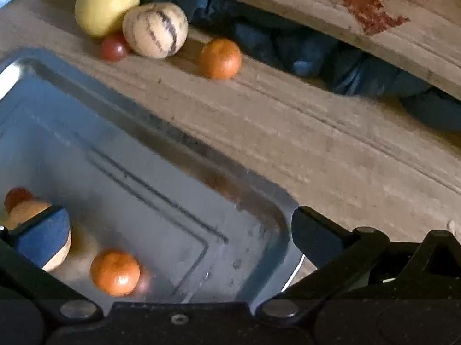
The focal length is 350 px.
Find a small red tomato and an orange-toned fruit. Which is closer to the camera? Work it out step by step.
Small red tomato: pixel (115, 47), depth ≈ 28.1 cm
Orange-toned fruit: pixel (221, 60), depth ≈ 25.0 cm
Comparison: 25.0 < 28.1
Closer: orange-toned fruit
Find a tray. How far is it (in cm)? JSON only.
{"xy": [205, 226], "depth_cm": 21.4}
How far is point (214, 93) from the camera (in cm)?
26.3
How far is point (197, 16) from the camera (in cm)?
27.0
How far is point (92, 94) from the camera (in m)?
0.263
